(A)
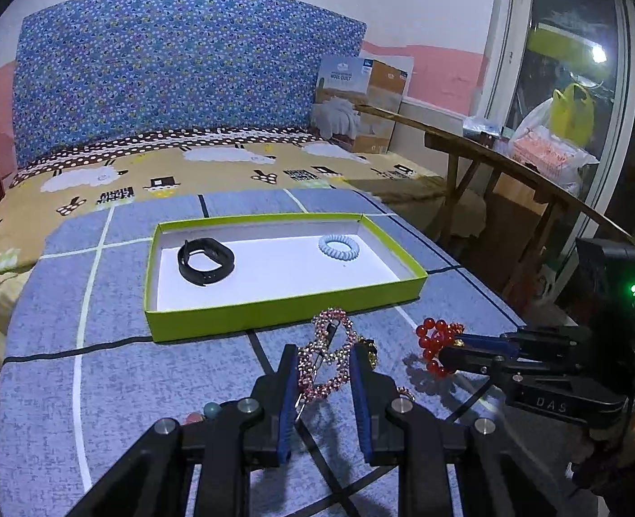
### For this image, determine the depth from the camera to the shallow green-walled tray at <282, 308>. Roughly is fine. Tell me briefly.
Around 22 cm.

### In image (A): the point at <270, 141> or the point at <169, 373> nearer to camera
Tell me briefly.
The closer one is the point at <169, 373>.

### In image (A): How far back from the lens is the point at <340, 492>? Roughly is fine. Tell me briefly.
It's about 12 cm away.

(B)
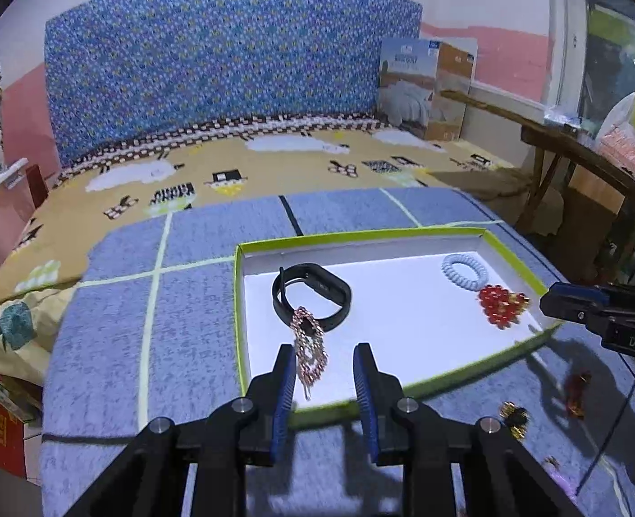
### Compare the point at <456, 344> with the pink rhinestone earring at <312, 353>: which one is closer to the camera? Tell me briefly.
The pink rhinestone earring at <312, 353> is in front.

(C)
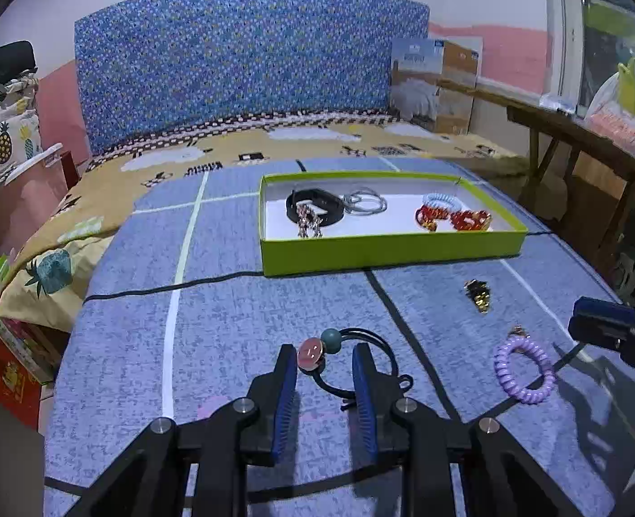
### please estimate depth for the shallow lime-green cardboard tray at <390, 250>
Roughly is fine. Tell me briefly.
I'd estimate 22 cm.

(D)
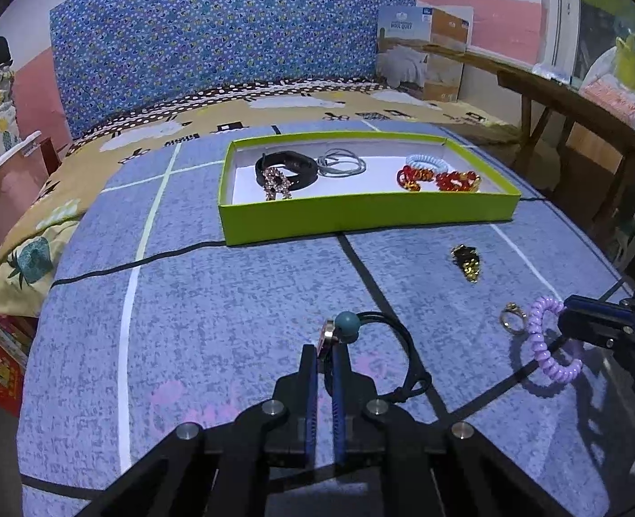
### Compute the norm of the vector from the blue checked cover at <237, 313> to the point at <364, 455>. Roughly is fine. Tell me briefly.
That's roughly 11 cm.

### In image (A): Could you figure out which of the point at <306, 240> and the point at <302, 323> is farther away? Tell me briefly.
The point at <306, 240> is deeper.

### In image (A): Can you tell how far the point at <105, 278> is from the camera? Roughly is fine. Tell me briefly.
Estimated at 24 cm.

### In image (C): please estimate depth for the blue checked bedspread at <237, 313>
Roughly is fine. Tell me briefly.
That's 19 cm.

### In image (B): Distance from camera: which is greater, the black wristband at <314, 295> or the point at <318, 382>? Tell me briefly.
The black wristband at <314, 295> is further away.

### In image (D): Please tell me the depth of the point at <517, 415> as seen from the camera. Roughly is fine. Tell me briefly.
About 10 cm from the camera.

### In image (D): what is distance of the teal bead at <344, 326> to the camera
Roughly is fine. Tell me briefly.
14 cm or so.

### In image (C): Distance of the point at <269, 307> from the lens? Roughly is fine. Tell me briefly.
About 19 cm from the camera.

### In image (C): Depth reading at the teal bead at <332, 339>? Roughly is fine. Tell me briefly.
The camera is 16 cm from the teal bead at <332, 339>.

